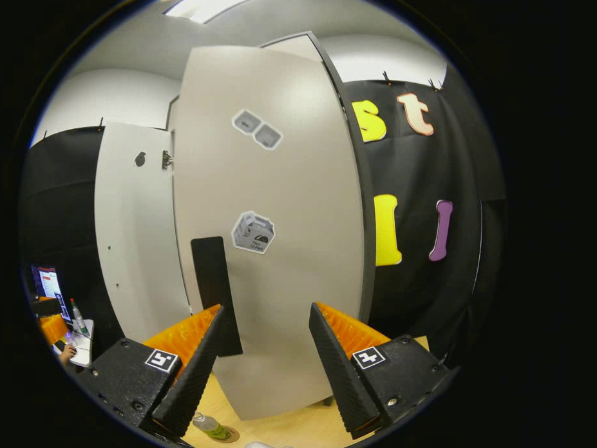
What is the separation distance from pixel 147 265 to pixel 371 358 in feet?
1.74

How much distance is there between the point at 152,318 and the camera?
1.147 ft

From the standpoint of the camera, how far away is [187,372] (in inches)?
1.95

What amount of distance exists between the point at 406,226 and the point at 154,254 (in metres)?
0.85

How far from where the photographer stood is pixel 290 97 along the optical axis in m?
0.28

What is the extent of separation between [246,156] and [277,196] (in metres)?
0.09

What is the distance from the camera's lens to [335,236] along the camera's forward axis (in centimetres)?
30.4

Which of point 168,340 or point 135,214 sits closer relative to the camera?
point 168,340

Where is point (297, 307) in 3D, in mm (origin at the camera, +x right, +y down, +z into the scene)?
(4, 157, 300)

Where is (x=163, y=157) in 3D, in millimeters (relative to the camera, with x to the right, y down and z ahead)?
(-393, -246, 450)

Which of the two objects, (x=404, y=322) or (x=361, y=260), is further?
(x=404, y=322)

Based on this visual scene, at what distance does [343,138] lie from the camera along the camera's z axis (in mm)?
297

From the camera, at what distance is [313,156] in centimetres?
29.5

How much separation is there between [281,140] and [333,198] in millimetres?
133

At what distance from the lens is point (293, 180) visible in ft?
0.96

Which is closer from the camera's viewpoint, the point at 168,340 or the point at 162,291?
the point at 168,340

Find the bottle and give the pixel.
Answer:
(210,427)

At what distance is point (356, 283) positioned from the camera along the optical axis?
1.015 feet

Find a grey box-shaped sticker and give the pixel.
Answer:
(253, 232)
